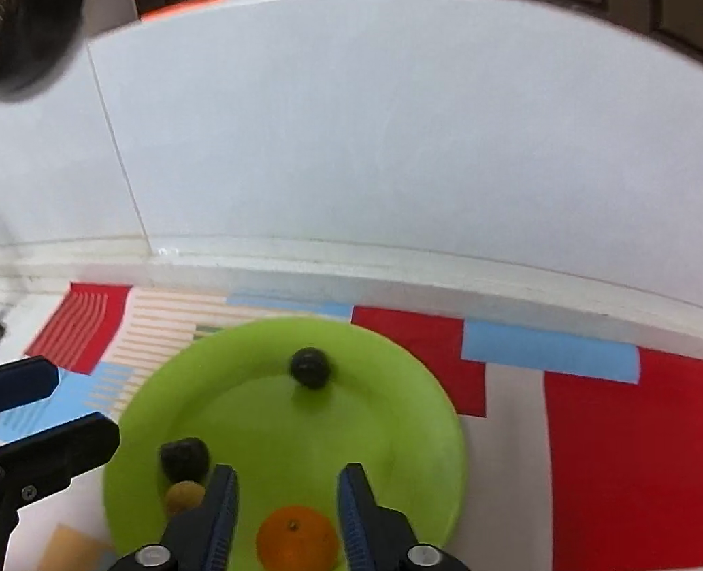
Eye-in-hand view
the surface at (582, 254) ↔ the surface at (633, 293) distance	63 millimeters
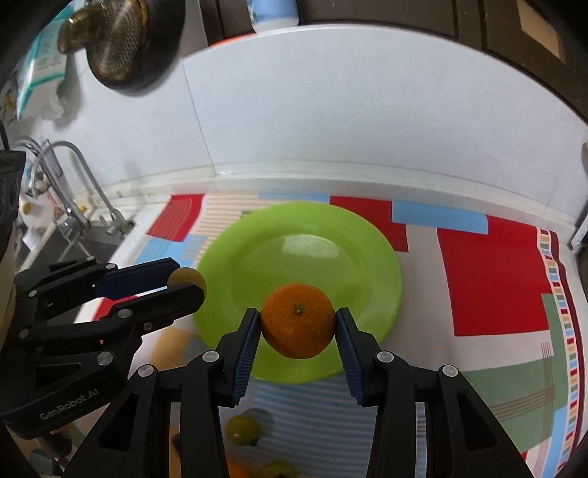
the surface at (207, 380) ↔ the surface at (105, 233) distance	552 millimeters
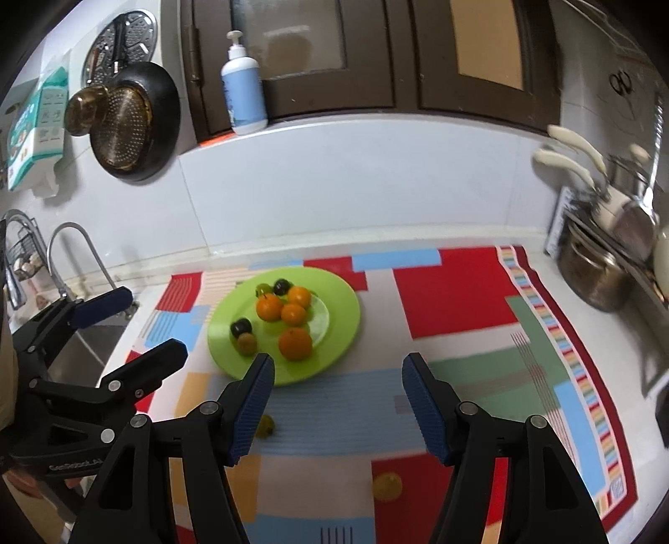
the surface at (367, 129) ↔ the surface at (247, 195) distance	218 millimeters
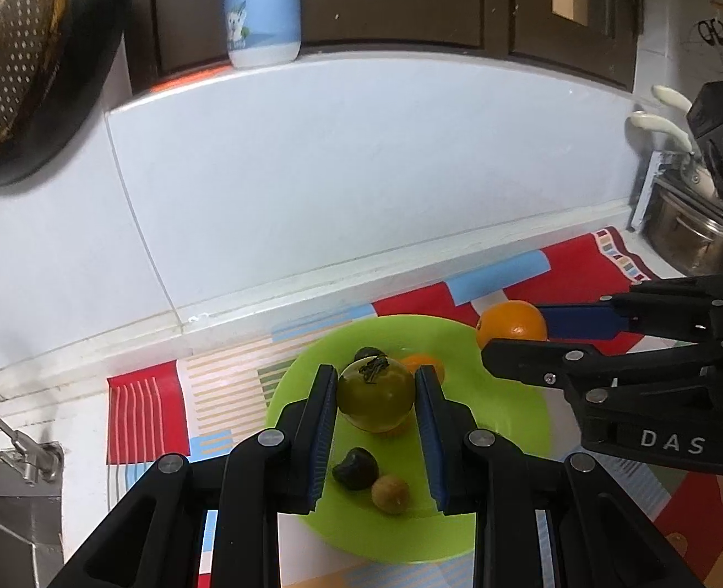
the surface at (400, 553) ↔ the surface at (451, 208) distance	310 millimeters
